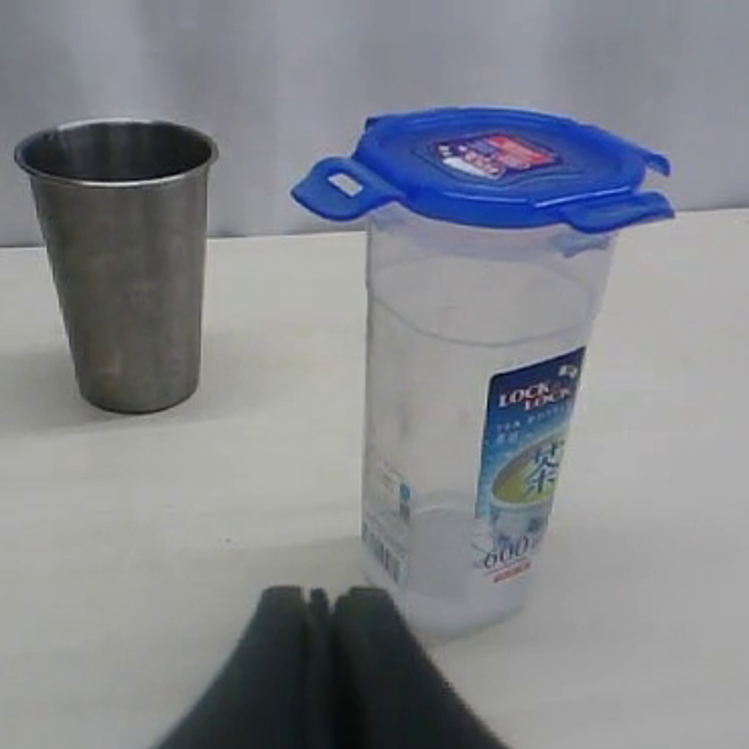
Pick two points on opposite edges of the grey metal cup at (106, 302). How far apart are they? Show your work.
True span ≈ 14.0 cm
Endpoints: (101, 407), (117, 121)
Span in pixels = √((117 − 101)² + (407 − 121)²) = 286 px
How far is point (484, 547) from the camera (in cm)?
34.2
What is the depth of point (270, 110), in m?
0.641
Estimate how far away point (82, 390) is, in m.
0.500
